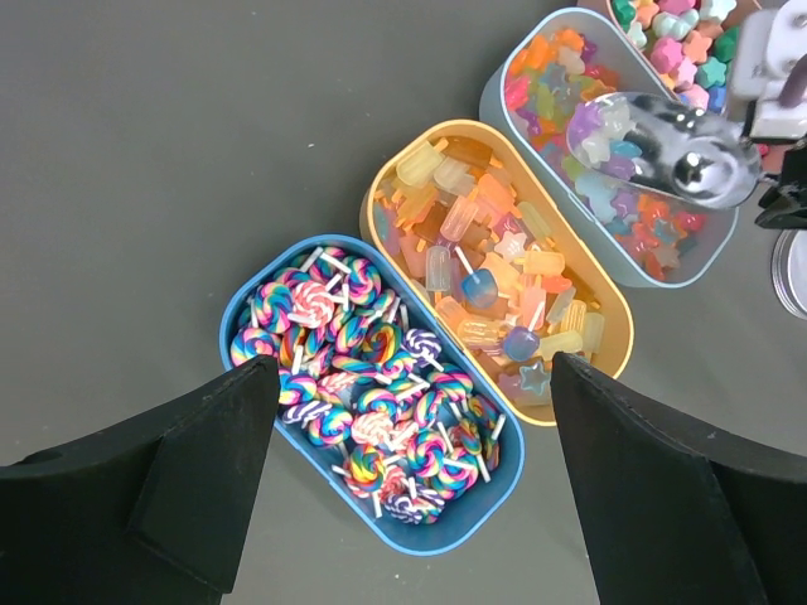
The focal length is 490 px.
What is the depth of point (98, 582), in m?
0.07
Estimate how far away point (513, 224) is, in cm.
31.4
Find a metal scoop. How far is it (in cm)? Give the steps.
Pixel: (694, 160)
Opposite edges: (573, 119), (758, 177)
Size in the image = sqrt((758 - 573)**2 + (177 - 119)**2) = 194 px
Physical size ~ 11.2 cm
Depth = focal length * physical size / size in the image = 490 * 11.2 / 194 = 28.3 cm
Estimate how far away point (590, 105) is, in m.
0.30
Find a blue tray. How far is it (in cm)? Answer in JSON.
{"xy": [463, 516], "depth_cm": 29.3}
